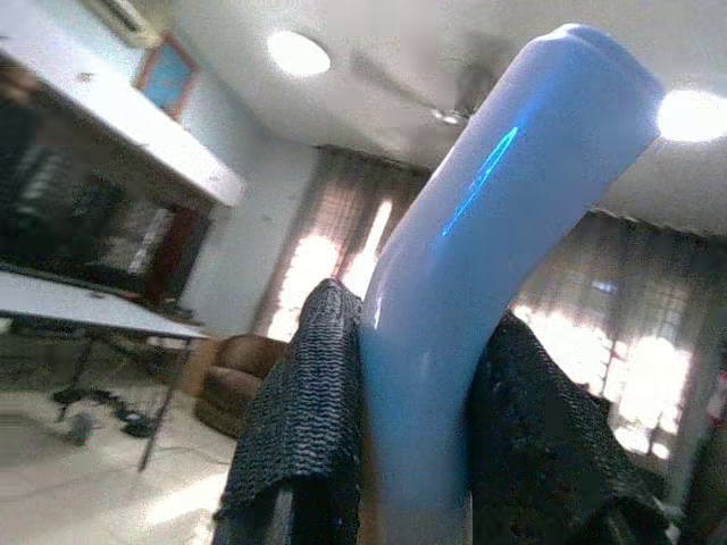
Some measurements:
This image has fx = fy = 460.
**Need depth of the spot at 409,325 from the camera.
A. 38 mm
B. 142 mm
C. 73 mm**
C

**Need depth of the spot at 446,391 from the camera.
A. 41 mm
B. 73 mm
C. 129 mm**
B

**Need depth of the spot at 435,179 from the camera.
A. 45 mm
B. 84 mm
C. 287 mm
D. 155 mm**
B

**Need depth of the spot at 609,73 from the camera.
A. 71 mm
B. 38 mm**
A

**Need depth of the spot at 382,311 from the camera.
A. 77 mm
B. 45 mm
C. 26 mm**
A

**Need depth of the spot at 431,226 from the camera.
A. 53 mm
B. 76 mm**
B

